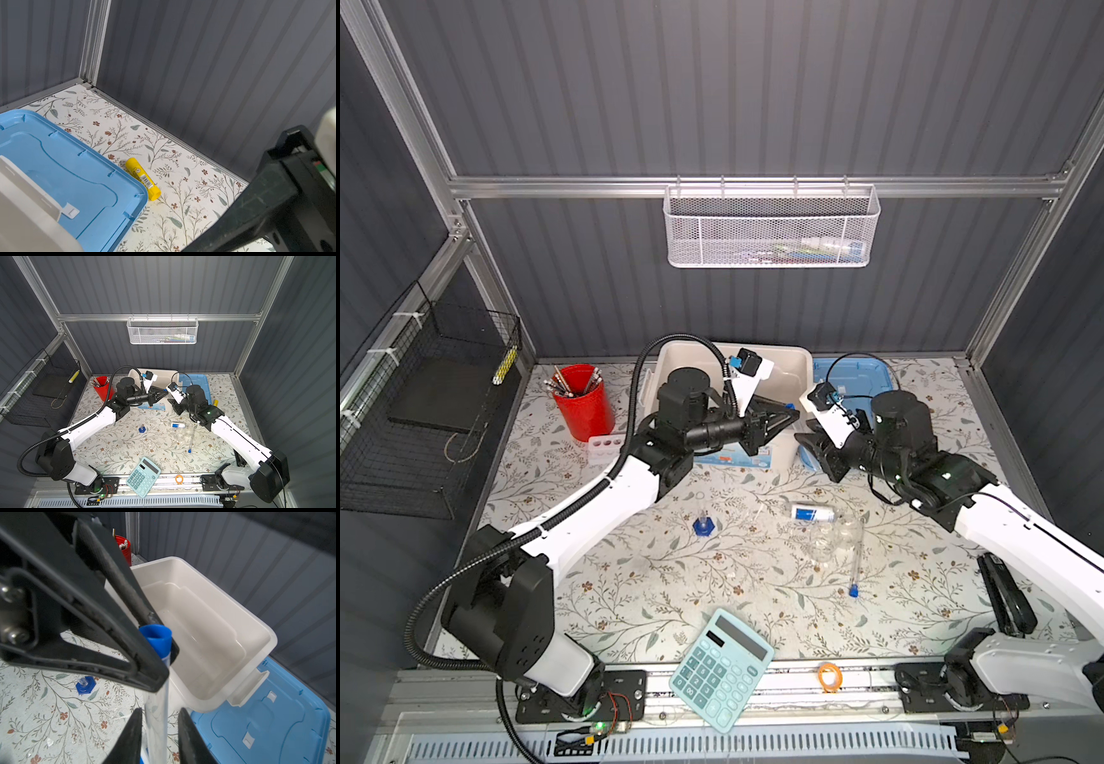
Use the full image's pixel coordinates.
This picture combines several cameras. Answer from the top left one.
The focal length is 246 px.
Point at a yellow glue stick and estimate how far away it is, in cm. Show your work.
Location: (143, 178)
Edge pixels: (127, 160), (157, 198)
Apparent size = sqrt((157 - 127)^2 + (198 - 160)^2) = 48 px
Physical size ≈ 10.0 cm
Depth = focal length * physical size / apparent size = 246 * 10.0 / 48 = 51.2 cm
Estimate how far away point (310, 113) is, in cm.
59.2
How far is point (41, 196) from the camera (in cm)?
25.1
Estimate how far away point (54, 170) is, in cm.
45.4
